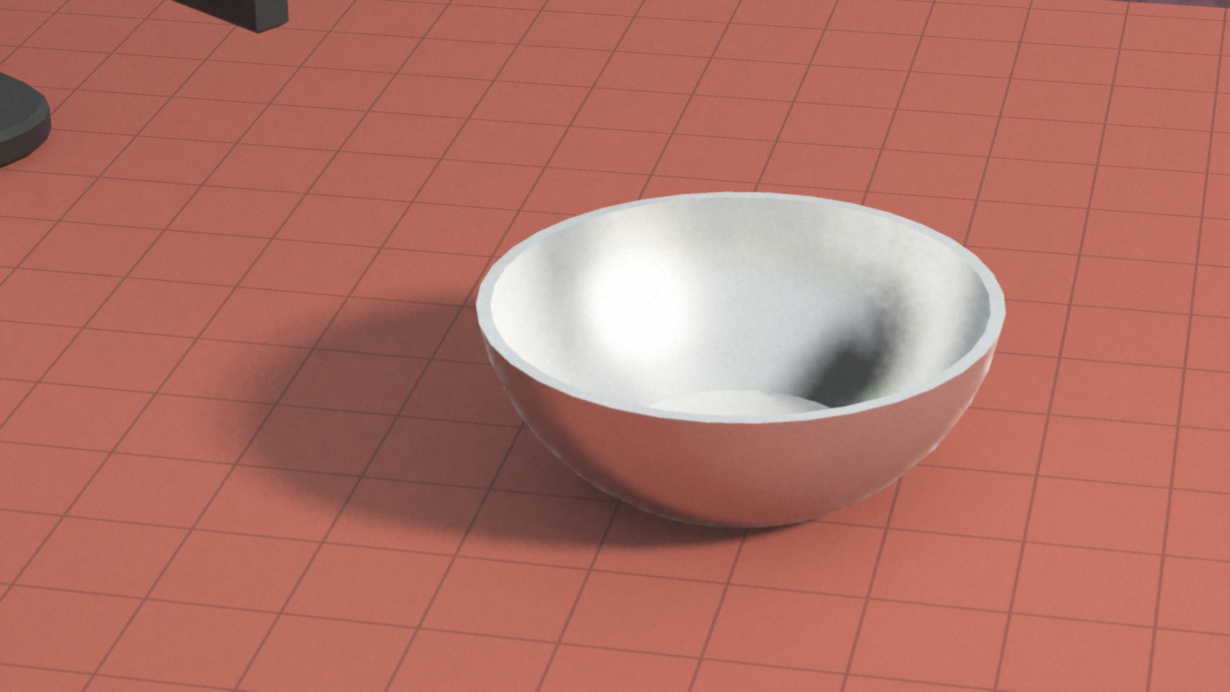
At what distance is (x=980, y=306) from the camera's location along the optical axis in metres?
0.638

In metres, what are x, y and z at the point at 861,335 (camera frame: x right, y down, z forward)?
(0.054, -0.002, 0.670)

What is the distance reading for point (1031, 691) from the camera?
57.4cm

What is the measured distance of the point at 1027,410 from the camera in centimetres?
67.3

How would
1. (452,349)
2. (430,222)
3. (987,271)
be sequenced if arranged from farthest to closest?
1. (430,222)
2. (452,349)
3. (987,271)

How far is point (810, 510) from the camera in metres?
0.611

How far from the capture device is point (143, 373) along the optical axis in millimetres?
694

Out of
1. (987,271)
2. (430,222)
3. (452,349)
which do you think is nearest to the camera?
(987,271)

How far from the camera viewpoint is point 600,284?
67.2 centimetres

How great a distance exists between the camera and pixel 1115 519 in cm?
63.1

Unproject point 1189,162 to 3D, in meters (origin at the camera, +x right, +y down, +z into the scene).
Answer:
(0.148, -0.047, 0.794)

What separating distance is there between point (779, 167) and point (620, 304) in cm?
13.2

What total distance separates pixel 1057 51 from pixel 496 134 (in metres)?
0.165

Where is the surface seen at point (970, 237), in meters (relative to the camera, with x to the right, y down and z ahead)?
(0.087, -0.027, 0.754)

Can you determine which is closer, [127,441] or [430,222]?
[127,441]

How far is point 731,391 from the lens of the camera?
2.210 feet

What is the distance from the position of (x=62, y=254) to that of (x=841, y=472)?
24.0 centimetres

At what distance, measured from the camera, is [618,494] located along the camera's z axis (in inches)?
24.28

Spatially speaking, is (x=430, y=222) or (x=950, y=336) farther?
(x=430, y=222)

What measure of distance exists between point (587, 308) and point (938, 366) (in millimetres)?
78

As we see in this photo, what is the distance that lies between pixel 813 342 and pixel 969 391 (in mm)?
70

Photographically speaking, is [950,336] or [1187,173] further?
[1187,173]
